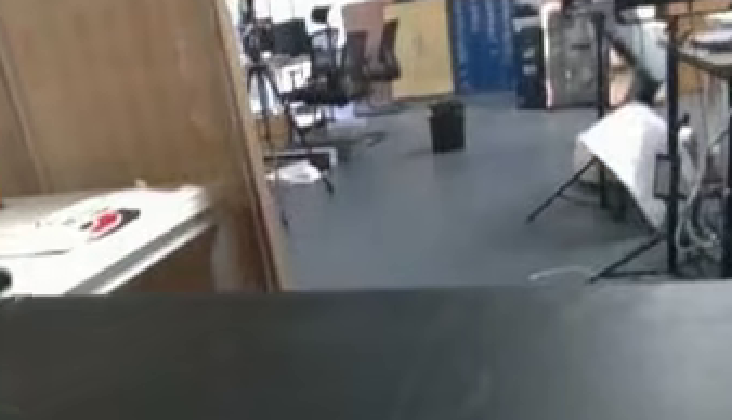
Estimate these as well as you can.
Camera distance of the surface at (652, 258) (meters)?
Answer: 2.696
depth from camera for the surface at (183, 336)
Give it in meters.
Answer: 0.621
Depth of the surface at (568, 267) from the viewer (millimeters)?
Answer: 2839
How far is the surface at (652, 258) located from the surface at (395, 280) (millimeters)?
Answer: 992
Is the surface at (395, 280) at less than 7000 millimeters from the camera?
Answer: yes
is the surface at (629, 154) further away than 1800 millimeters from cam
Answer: yes
